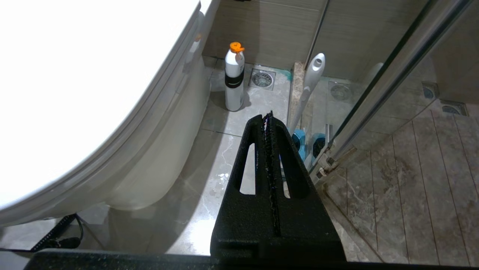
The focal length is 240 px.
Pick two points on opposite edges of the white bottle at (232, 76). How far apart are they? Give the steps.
Actual size ≈ 5.9 cm
Edge pixels: (225, 76), (243, 76)
Size in the image = 243 − 225 = 18 px
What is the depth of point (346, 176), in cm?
76.7
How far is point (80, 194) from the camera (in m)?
0.348
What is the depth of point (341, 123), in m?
0.416
